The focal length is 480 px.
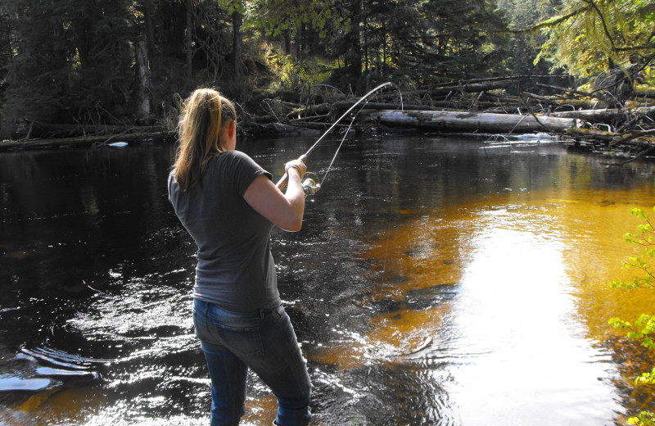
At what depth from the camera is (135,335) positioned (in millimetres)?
4160

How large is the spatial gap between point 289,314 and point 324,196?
5.45 meters

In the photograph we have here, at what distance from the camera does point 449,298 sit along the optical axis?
4512mm

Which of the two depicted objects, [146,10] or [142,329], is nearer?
[142,329]

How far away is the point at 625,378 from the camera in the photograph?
3.15 metres

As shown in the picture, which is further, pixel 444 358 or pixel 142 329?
pixel 142 329

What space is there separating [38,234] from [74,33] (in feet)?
77.5

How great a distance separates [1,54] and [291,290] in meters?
33.8

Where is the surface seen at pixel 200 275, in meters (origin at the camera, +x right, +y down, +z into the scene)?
(-0.58, 0.29, 2.19)

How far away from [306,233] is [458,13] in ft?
84.1

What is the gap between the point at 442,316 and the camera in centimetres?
417

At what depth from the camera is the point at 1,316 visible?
15.3ft

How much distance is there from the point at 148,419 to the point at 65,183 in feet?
35.9

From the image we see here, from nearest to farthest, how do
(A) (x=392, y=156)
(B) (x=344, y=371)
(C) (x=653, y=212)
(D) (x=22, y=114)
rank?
(B) (x=344, y=371), (C) (x=653, y=212), (A) (x=392, y=156), (D) (x=22, y=114)

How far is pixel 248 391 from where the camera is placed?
3.27 meters

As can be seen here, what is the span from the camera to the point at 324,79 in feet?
92.2

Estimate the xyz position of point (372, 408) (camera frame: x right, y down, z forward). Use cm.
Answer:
(29, 123, 301)

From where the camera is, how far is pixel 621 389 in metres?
3.04

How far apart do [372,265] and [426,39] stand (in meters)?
26.3

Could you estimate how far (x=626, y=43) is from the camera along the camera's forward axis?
654 centimetres

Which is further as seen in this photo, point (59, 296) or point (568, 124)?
point (568, 124)

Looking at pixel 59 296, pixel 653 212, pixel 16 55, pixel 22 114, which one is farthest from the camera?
pixel 16 55

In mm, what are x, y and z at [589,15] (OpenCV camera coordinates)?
(3084, -2324, 5613)
